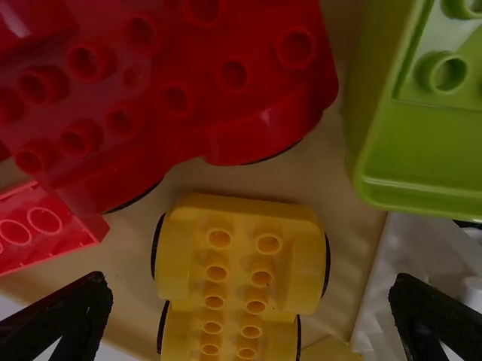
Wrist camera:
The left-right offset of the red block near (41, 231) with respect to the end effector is 0.08 m to the left.
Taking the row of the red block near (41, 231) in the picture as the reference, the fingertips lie below it.
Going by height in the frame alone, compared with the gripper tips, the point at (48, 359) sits lower.
